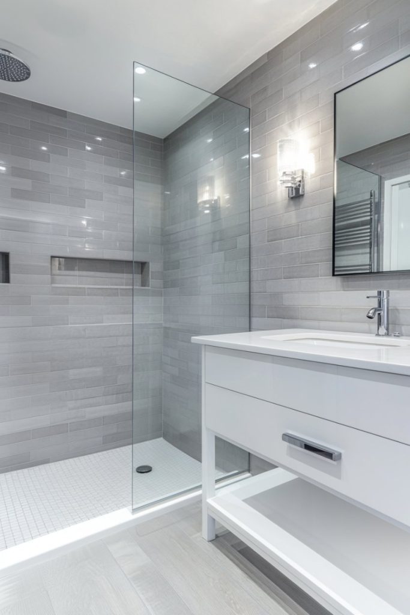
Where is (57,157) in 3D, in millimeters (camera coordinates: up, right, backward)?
(1087, -1068, -2697)

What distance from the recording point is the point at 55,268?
8.99 feet

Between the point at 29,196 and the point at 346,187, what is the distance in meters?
2.08

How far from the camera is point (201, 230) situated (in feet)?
6.75

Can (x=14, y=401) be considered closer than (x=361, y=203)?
No

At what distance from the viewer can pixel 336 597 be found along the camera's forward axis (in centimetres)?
108

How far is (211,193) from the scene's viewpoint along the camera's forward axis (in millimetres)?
2084

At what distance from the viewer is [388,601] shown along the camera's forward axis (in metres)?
1.05

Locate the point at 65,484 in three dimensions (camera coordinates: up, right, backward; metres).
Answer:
(-1.11, -0.88, -2.33)

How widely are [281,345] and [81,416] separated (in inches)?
80.0

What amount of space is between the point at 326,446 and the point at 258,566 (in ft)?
2.49

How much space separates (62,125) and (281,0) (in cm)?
172

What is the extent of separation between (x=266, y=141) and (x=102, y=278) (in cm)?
158

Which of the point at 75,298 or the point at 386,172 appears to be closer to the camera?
the point at 386,172

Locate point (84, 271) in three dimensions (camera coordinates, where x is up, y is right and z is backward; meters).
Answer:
(0.28, -0.92, -2.84)

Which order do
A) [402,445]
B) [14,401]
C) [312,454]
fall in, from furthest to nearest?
[14,401] → [312,454] → [402,445]

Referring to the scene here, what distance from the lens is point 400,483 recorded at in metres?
0.92

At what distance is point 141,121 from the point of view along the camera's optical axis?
1808mm

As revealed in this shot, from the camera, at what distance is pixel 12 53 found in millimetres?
2066

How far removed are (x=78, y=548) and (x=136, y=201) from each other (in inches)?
62.7

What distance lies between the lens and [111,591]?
1.36 m

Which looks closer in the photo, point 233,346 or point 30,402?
point 233,346

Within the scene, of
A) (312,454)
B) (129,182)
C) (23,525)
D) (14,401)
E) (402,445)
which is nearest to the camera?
(402,445)
